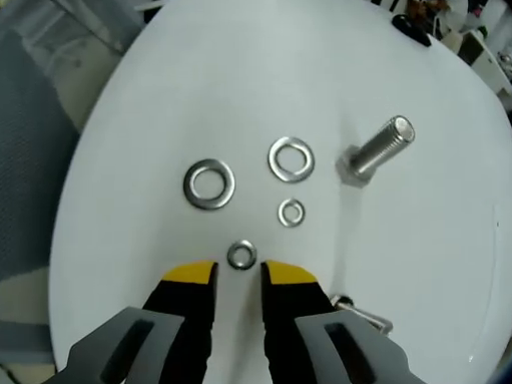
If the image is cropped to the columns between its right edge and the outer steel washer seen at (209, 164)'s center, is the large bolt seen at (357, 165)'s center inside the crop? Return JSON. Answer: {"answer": "yes"}
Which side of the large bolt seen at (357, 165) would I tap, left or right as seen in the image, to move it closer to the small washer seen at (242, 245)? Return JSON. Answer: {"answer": "right"}
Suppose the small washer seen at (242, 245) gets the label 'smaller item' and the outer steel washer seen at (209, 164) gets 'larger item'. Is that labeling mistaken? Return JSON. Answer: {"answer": "no"}
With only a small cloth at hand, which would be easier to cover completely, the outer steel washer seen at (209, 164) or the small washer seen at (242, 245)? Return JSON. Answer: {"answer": "the small washer"}
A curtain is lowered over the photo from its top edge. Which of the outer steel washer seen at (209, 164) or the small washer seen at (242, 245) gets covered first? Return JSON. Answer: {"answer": "the outer steel washer"}
